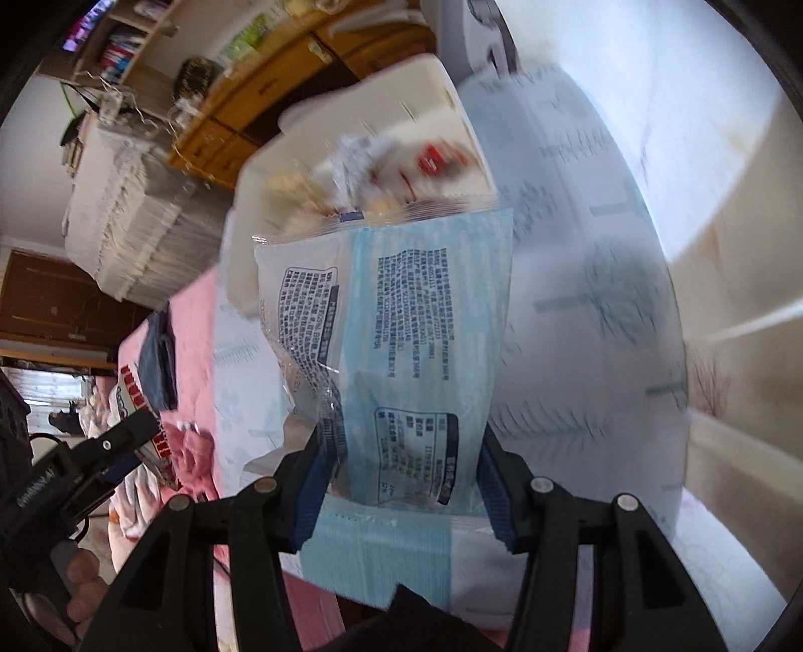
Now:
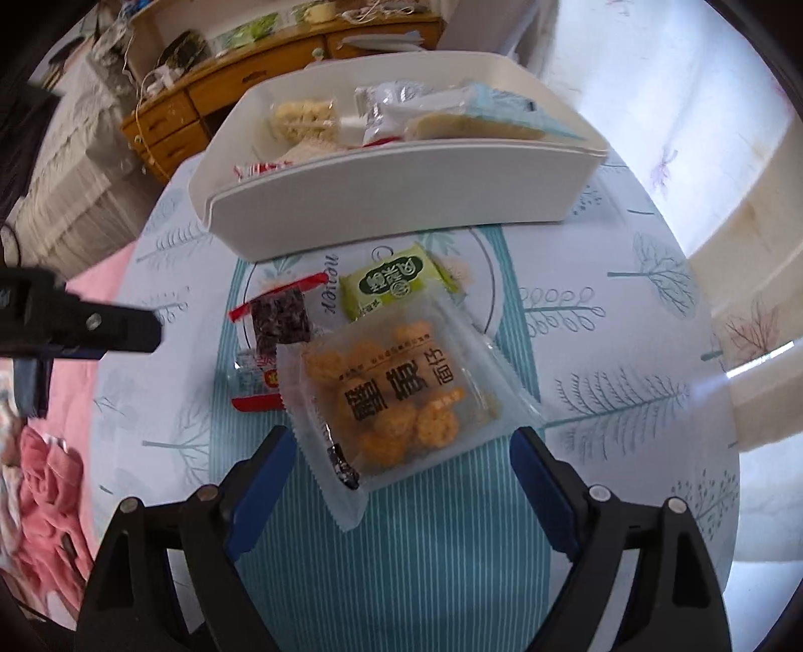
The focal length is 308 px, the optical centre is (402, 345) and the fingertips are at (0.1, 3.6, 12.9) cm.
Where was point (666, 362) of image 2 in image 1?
[591, 395]
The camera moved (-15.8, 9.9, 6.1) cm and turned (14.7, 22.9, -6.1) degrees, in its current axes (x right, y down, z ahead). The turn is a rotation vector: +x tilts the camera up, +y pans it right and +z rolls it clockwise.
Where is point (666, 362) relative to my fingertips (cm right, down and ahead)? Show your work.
Same point in image 1: (591, 395)
Lens distortion: too large to triangulate
Depth by eye: about 17.6 cm
Right of the camera: about 20.8 cm
Down from the camera: about 1.3 cm
Offset = (right, down, depth) - fingertips = (20.8, 1.3, 17.6) - (0.1, 3.6, 12.9) = (20.7, -2.3, 4.7) cm
Would closing now pinch that exact spot? no
